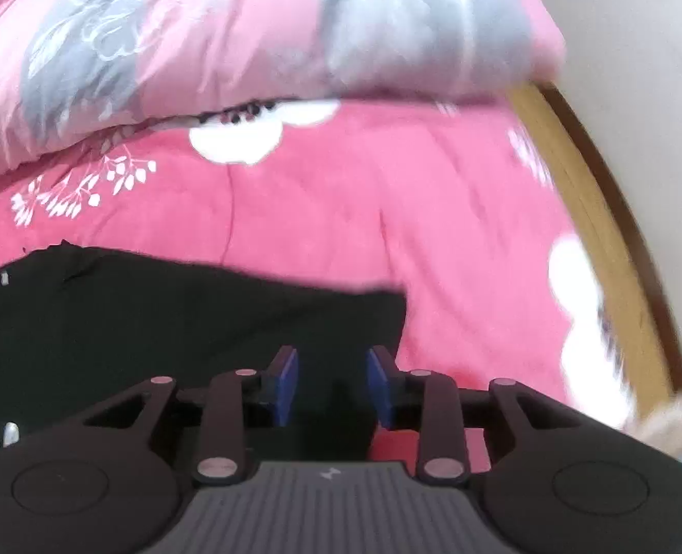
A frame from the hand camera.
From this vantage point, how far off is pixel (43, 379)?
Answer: Pixel (43, 379) sits about 258 mm away.
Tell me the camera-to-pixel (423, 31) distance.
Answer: Roughly 299 mm.
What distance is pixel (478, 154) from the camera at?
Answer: 374 mm from the camera.
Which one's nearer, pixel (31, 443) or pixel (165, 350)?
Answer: It's pixel (31, 443).
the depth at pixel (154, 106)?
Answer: I'd estimate 325 mm.
